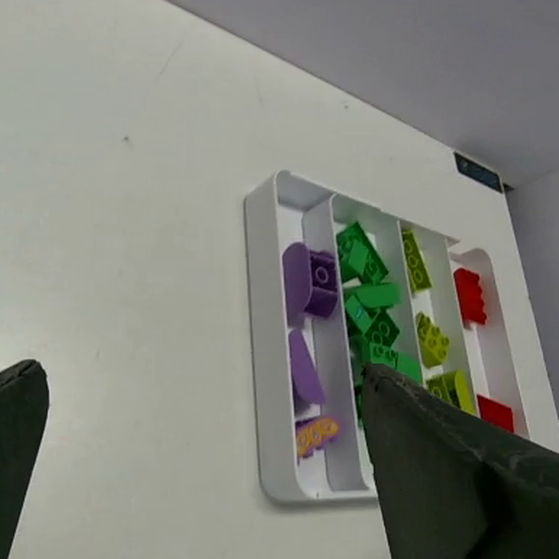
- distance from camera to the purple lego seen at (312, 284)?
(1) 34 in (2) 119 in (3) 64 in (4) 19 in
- (4) 19 in
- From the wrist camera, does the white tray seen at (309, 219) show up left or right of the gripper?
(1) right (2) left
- (1) right
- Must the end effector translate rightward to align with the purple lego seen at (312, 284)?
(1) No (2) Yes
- (2) Yes
